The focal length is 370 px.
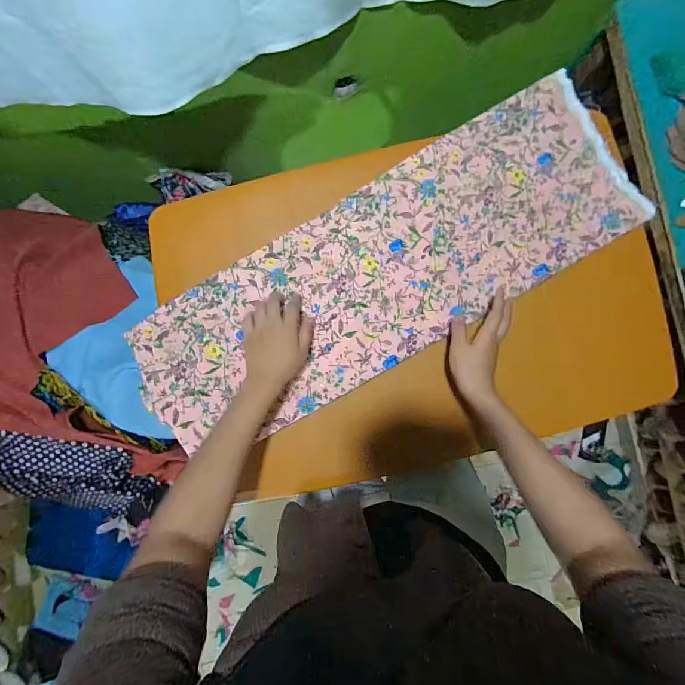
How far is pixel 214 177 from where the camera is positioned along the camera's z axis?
1.068 m

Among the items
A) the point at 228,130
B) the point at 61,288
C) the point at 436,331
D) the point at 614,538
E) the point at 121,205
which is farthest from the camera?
the point at 121,205

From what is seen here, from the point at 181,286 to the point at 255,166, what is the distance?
675 mm

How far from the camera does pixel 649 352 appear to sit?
0.606 metres

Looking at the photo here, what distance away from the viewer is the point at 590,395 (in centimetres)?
72.8

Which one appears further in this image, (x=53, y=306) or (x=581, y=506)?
(x=53, y=306)

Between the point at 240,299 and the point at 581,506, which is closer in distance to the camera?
the point at 581,506

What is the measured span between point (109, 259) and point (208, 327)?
0.348m

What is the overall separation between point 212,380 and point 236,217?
25.8 centimetres

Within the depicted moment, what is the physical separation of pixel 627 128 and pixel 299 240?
2.282ft

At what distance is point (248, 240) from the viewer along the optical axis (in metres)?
0.604

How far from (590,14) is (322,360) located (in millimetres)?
903

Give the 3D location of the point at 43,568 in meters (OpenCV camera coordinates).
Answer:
(-1.000, 0.756, 1.242)

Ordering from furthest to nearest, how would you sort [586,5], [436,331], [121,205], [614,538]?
[121,205], [586,5], [436,331], [614,538]

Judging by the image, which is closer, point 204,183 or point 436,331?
point 436,331

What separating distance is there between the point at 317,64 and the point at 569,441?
50.67 inches

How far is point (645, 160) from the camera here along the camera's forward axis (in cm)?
69.7

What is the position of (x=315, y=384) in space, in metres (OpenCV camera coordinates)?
(-0.040, 0.062, 0.550)

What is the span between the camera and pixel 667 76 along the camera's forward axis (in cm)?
66.3

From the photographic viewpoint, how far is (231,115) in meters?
0.943

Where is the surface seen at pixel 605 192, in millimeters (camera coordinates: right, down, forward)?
(398, -227, 564)

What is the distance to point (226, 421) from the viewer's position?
434mm

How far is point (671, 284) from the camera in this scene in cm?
68.9
